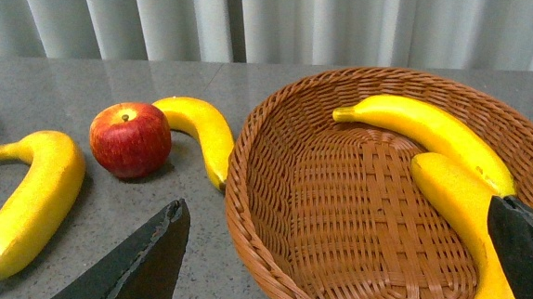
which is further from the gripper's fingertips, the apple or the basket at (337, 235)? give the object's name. The apple
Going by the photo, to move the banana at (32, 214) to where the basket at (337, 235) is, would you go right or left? Right
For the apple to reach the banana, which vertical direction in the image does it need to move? Down
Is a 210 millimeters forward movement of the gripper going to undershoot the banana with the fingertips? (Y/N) N
